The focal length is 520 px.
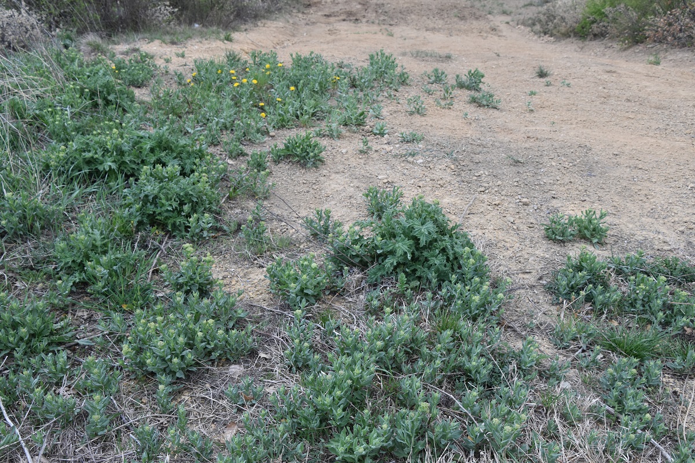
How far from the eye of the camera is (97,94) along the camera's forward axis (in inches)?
213

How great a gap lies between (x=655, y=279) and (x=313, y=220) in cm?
241

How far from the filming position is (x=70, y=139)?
15.4ft

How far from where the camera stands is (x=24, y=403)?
104 inches

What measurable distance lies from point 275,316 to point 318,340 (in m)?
0.36

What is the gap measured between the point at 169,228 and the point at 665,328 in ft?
11.2

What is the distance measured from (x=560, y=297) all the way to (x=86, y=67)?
5516 millimetres

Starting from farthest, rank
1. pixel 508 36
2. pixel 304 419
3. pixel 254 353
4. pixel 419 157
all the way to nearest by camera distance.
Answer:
pixel 508 36 > pixel 419 157 > pixel 254 353 > pixel 304 419

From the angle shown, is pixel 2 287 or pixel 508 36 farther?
pixel 508 36

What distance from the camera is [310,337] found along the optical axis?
300 cm

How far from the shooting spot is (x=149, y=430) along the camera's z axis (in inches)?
97.0

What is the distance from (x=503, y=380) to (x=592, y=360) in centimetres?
56

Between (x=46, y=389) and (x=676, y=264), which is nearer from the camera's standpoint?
(x=46, y=389)

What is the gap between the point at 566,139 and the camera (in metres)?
5.35

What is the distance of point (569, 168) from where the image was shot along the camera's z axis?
4844 mm

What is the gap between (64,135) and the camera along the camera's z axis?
184 inches

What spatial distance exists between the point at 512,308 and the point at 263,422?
1746 mm

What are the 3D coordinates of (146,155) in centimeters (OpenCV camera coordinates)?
(-166, -62, 430)

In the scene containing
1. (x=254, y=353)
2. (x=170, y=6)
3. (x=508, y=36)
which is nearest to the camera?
(x=254, y=353)

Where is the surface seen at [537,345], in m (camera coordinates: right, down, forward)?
(1.04, 0.63, 2.87)

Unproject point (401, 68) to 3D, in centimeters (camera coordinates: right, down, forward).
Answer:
(77, -233, 743)

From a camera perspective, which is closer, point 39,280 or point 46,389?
point 46,389

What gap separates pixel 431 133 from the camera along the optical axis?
5.49 metres
